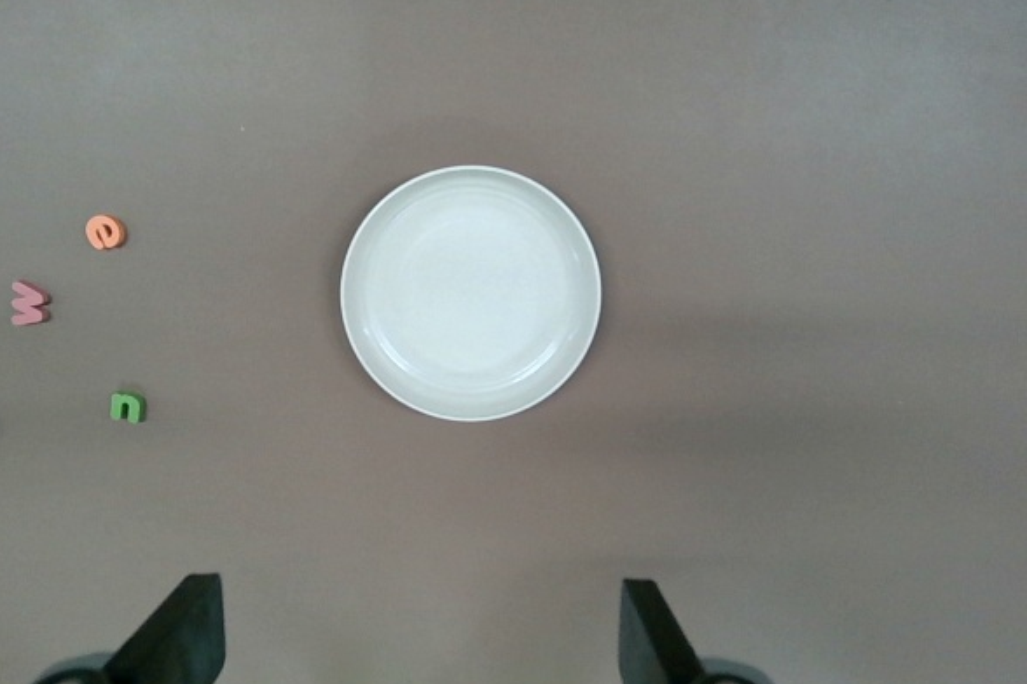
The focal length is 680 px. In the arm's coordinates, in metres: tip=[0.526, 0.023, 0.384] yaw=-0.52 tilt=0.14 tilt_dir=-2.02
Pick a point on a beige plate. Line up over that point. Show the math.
Beige plate: pixel (468, 294)
Spot straight below the gripper: (449, 303)
Gap right in the image ≈ 0.015 m
Gap up in the image ≈ 0.008 m
Image right, in the arm's axes = (cos(yaw), sin(yaw)) = (cos(-0.52), sin(-0.52)) = (0.868, -0.497)
Image up, in the arm's axes = (-sin(yaw), cos(yaw)) = (0.497, 0.868)
Move = gap right · image right + gap up · image up = 0.015 · (0.868, -0.497) + 0.008 · (0.497, 0.868) = (0.017, -0.001) m
Target = tip + move = (0.526, 0.023) + (0.017, -0.001) = (0.543, 0.022) m
Distance to move = √(0.017² + (-0.001)²) = 0.017 m
Lined up before the move (within 0.02 m)? 0.017 < 0.02, so yes
